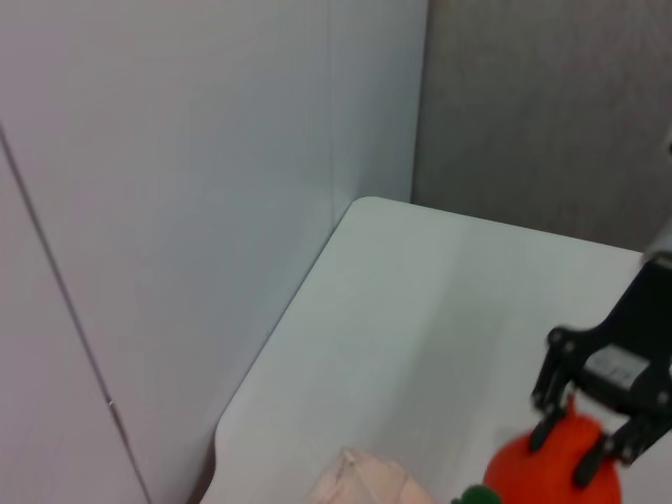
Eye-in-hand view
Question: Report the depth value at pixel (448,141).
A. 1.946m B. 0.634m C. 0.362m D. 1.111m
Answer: D

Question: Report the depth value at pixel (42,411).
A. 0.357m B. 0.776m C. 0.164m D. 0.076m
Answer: A

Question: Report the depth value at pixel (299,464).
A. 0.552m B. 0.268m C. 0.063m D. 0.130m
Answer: A

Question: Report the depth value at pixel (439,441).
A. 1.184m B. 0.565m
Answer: B

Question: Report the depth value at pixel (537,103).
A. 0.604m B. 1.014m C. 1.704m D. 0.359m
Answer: B

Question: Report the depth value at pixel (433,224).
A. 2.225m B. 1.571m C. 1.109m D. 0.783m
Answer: D

